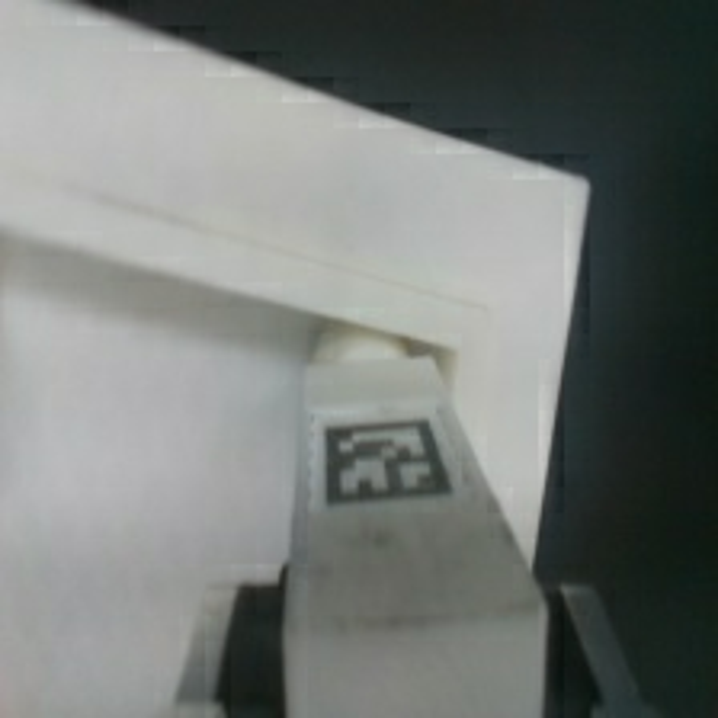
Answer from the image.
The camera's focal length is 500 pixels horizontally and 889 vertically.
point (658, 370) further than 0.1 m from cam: Yes
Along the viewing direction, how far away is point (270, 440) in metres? About 0.149 m from the camera.
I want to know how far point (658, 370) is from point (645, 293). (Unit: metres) About 0.015 m.
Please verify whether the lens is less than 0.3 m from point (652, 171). Yes
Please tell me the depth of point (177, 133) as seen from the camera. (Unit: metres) Its depth is about 0.109 m.
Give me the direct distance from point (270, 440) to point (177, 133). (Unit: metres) Roughly 0.059 m in a straight line.
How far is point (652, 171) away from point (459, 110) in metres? They're about 0.058 m apart.
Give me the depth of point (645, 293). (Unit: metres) I'd estimate 0.154 m.
